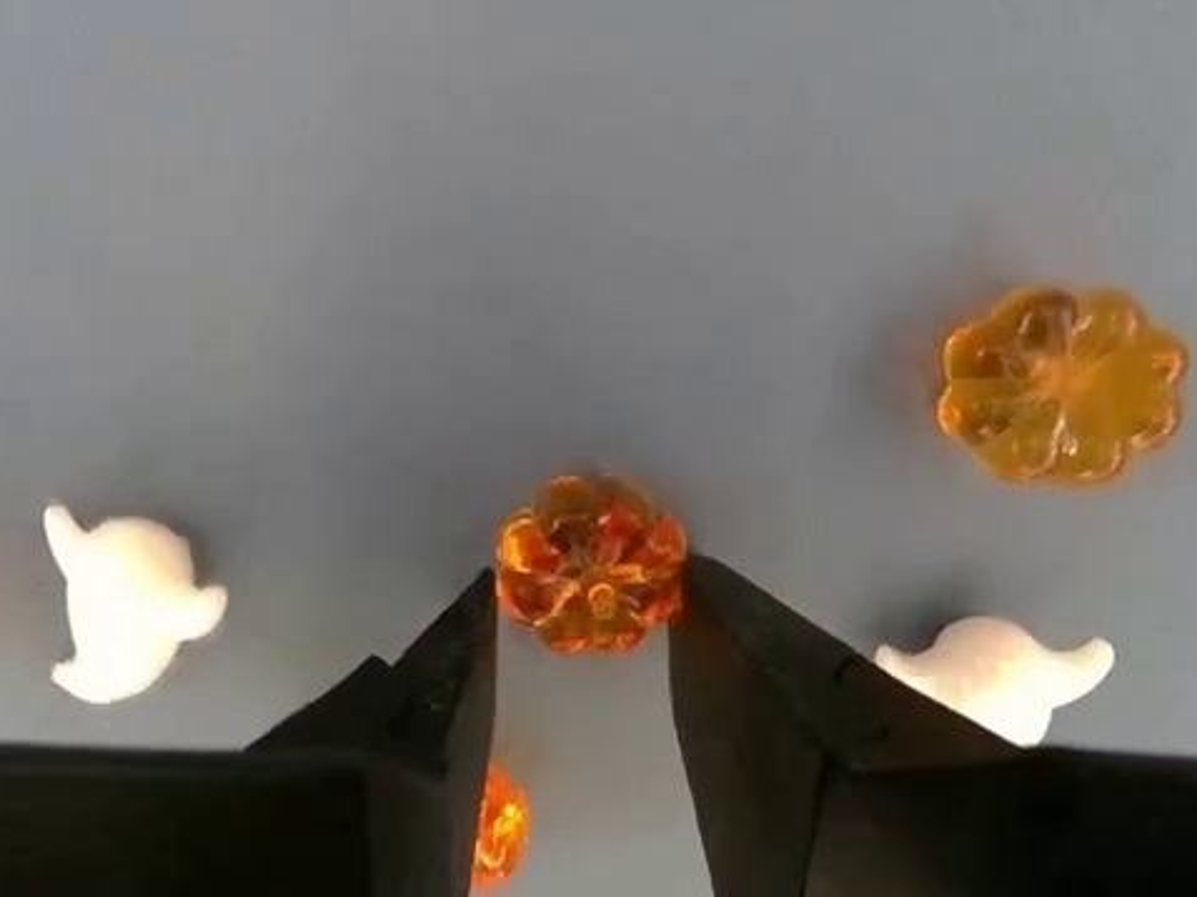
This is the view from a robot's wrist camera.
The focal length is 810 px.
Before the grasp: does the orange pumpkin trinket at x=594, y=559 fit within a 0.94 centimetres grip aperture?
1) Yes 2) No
2
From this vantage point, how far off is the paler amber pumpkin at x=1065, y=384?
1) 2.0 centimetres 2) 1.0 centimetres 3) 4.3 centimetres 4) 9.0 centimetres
4
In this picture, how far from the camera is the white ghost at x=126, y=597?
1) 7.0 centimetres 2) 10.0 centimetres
2
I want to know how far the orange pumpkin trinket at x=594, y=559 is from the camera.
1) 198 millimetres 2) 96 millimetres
2
